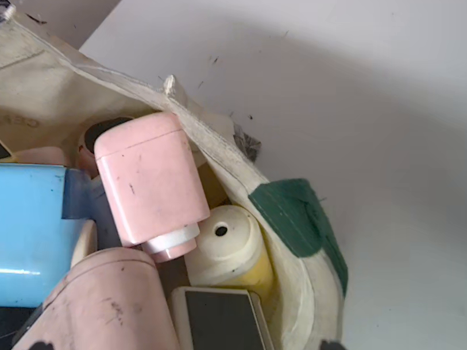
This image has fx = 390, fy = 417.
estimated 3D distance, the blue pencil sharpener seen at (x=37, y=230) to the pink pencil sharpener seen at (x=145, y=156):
8.9 cm
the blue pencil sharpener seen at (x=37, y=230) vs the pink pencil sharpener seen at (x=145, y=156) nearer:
The pink pencil sharpener
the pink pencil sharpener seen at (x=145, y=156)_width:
4.6 cm
